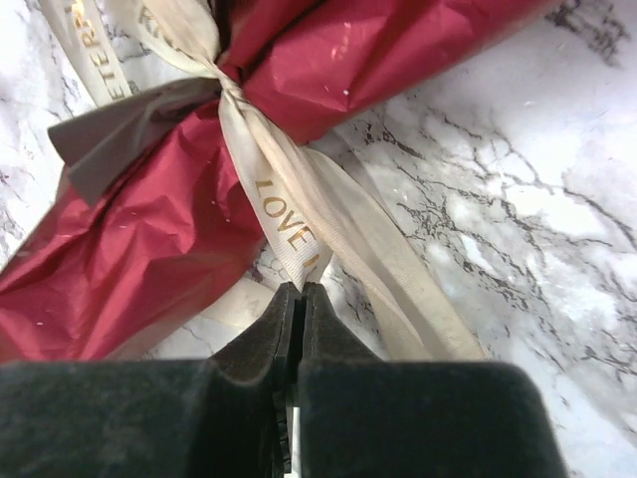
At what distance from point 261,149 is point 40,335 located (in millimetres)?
112

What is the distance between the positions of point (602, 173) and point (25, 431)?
6.83 inches

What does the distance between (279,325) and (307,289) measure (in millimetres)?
35

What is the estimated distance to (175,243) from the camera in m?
0.15

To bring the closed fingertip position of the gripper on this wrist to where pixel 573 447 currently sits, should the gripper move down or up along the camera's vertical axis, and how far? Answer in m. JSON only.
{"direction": "down", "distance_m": 0.061}

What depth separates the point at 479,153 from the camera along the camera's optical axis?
0.514 ft

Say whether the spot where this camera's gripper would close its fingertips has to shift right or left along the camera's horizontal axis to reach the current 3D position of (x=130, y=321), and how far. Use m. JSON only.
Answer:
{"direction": "left", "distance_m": 0.069}

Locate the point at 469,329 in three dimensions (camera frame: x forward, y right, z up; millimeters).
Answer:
(162, 62, -36)

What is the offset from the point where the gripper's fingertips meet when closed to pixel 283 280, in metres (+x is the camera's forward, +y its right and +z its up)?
(0.043, -0.013, 0.001)

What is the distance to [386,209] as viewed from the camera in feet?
0.56

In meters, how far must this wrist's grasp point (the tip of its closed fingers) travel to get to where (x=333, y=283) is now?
0.04

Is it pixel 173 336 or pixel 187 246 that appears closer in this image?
pixel 187 246

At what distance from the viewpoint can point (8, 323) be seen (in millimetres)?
148

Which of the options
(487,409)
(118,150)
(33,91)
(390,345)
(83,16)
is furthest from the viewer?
(33,91)

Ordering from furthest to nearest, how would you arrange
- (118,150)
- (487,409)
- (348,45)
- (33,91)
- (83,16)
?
(33,91) > (83,16) > (118,150) > (348,45) > (487,409)

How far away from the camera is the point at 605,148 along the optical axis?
0.463 feet

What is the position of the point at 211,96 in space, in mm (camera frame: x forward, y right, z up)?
(155, -44, 58)

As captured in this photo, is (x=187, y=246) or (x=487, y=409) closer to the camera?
(x=487, y=409)

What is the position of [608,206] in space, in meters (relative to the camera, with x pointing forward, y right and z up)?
(0.142, 0.106, 0.013)

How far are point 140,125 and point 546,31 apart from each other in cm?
15.7

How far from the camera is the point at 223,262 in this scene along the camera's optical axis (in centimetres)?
17.1

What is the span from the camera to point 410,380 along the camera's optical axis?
0.03 m

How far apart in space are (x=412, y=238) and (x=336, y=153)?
51mm

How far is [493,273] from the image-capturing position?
158 millimetres

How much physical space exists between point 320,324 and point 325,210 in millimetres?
58

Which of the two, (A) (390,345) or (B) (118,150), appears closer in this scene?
(B) (118,150)

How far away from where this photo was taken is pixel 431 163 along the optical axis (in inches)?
6.44
